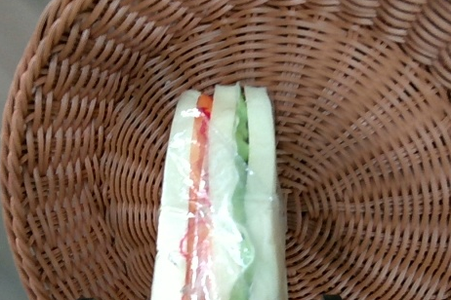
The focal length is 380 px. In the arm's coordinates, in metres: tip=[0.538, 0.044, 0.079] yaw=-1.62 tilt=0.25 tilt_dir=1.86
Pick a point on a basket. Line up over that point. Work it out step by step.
Basket: at (389, 118)
Spot straight below the gripper: (207, 284)
Error right in the image ≈ 0.079 m
Error up in the image ≈ 0.064 m
Image right, in the arm's axes = (cos(yaw), sin(yaw)) = (cos(-1.62), sin(-1.62)) = (-0.049, -0.999)
Image up, in the arm's axes = (-sin(yaw), cos(yaw)) = (0.999, -0.049)
Move = error right × image right + error up × image up = 0.079 × (-0.049, -0.999) + 0.064 × (0.999, -0.049) = (0.060, -0.082) m
Goal = tip + move = (0.538, 0.044) + (0.060, -0.082) = (0.598, -0.038) m
Distance to move = √(0.060² + (-0.082)²) = 0.102 m
Lined up already (within 0.02 m)? 0.102 ≥ 0.02, so no
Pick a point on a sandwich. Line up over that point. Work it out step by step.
Sandwich: at (217, 256)
Spot straight below the gripper: (207, 284)
Error right in the image ≈ 0.007 m
Error up in the image ≈ 0.018 m
Image right, in the arm's axes = (cos(yaw), sin(yaw)) = (cos(-1.62), sin(-1.62)) = (-0.049, -0.999)
Image up, in the arm's axes = (-sin(yaw), cos(yaw)) = (0.999, -0.049)
Move = error right × image right + error up × image up = 0.007 × (-0.049, -0.999) + 0.018 × (0.999, -0.049) = (0.018, -0.008) m
Goal = tip + move = (0.538, 0.044) + (0.018, -0.008) = (0.556, 0.036) m
Distance to move = √(0.018² + (-0.008)²) = 0.01970 m
Lined up already (within 0.02 m)? 0.01970 < 0.02, so yes
